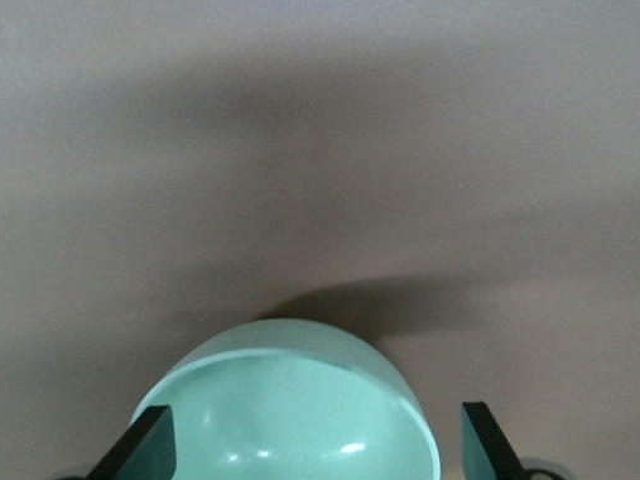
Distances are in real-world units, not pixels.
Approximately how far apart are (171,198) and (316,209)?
0.06 meters

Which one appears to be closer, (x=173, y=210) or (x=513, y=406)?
(x=173, y=210)

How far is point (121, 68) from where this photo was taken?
0.645 ft

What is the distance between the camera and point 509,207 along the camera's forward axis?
0.669 ft

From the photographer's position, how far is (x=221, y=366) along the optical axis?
0.801ft

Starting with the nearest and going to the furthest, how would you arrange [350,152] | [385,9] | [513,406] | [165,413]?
[165,413]
[385,9]
[350,152]
[513,406]

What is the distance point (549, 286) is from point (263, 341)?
13.1cm

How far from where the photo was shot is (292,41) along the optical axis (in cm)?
18.5

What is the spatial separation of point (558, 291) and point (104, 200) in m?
0.21

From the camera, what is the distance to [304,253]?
22.3cm

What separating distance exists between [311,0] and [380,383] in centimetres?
14.3

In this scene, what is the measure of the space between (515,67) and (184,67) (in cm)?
12.8

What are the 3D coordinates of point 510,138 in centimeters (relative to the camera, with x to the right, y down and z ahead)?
(7.7, -4.1, 19.2)

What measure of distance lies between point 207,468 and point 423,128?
0.20 m

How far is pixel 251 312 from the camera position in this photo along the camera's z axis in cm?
23.9

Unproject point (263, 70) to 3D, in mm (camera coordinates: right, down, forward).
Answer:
(-22, -66, 191)

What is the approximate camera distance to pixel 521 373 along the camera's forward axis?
0.24m

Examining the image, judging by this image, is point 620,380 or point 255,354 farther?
point 620,380

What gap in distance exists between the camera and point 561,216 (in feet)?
0.67

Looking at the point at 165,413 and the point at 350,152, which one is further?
the point at 350,152

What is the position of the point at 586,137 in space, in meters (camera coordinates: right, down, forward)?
(0.107, -0.041, 0.188)

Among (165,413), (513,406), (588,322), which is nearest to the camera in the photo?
(165,413)

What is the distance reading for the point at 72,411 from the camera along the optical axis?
277 mm
